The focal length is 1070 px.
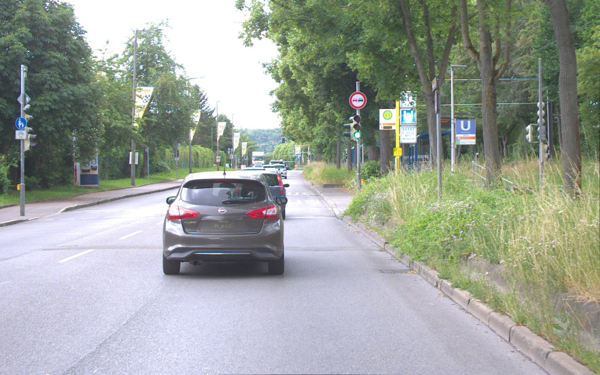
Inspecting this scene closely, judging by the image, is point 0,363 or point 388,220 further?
point 388,220

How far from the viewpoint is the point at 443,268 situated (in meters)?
15.0

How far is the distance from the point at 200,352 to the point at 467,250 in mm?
6388

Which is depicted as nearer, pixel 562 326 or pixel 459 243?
pixel 562 326

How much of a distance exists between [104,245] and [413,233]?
6462 millimetres

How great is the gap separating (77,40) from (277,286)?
119 feet

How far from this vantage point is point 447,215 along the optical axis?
688 inches

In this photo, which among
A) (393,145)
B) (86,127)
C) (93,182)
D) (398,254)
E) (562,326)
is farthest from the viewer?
(93,182)

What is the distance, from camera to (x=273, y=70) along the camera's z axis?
67.5m

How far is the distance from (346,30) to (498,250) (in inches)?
708

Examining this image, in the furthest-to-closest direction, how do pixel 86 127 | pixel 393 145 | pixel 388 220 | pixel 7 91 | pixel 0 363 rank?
1. pixel 393 145
2. pixel 86 127
3. pixel 7 91
4. pixel 388 220
5. pixel 0 363

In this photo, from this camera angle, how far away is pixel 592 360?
746cm

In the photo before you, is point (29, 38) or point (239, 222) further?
point (29, 38)

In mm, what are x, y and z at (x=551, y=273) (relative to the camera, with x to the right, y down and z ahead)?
(2398, 850, 10149)

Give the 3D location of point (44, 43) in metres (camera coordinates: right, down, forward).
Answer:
(-12.57, -6.90, 53.20)

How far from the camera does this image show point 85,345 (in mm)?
9481

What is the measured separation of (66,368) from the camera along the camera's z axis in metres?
8.37

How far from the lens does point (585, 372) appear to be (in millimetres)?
7467

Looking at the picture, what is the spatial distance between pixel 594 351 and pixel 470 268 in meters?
5.34

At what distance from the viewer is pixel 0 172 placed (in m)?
42.9

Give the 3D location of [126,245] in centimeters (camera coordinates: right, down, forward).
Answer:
(-349, 125, 2176)

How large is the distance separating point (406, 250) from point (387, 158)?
43.9 m

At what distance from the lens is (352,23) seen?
30.3 m
